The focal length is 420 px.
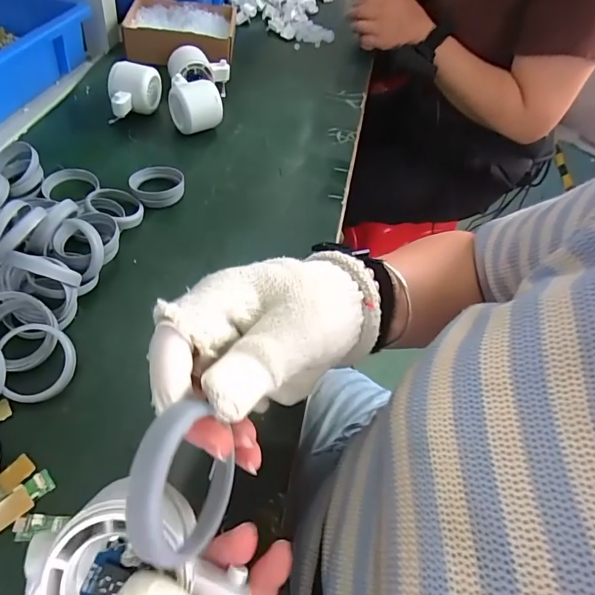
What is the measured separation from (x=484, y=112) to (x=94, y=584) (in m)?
0.81

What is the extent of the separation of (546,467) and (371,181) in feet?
2.49

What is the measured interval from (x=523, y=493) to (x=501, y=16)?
73.9cm

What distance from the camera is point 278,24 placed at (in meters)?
0.80

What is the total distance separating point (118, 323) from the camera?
36.0 cm

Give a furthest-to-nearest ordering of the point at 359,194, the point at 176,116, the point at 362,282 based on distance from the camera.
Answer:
the point at 359,194 → the point at 176,116 → the point at 362,282

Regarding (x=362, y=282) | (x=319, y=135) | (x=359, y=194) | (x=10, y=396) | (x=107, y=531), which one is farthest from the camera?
(x=359, y=194)

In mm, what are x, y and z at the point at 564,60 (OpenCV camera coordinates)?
(391, -356, 675)

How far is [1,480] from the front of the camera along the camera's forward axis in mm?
266

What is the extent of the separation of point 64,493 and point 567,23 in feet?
2.77

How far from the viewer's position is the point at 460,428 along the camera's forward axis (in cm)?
20.9

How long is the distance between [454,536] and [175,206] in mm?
386

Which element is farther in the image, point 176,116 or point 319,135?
point 319,135

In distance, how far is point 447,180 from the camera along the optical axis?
90.2cm

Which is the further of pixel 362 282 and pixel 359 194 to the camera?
pixel 359 194

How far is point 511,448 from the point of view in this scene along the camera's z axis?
195 mm

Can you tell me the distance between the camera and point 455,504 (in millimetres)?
194

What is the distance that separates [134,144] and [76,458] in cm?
39.0

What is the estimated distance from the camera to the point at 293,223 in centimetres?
48.4

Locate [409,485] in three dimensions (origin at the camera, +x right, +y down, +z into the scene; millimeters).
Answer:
(51, 87, 211)

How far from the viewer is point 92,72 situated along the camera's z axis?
59.8cm

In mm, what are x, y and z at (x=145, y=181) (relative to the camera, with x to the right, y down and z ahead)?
(-176, -134, 462)

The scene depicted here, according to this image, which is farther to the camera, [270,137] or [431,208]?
[431,208]
